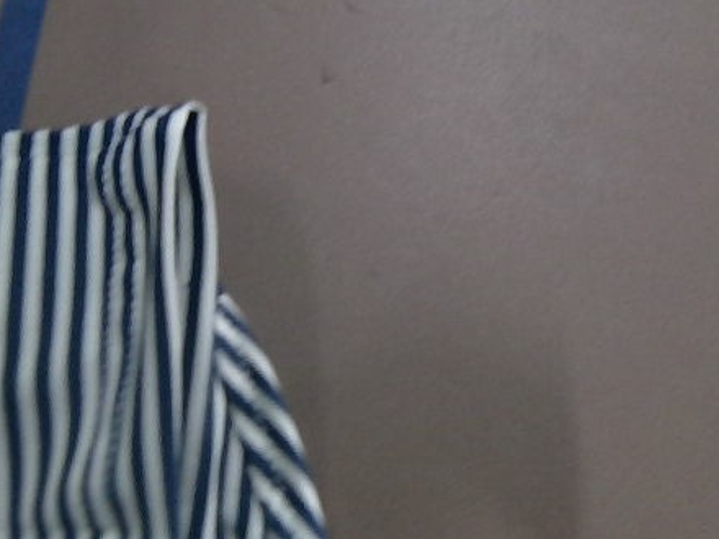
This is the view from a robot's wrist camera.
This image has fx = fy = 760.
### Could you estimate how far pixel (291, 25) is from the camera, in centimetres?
19.2cm

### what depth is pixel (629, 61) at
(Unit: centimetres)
20.5cm

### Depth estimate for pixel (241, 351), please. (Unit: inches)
6.6in

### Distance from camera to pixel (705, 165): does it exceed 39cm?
No

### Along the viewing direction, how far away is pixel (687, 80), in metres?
0.207m

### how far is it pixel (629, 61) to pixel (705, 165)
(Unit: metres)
0.036m

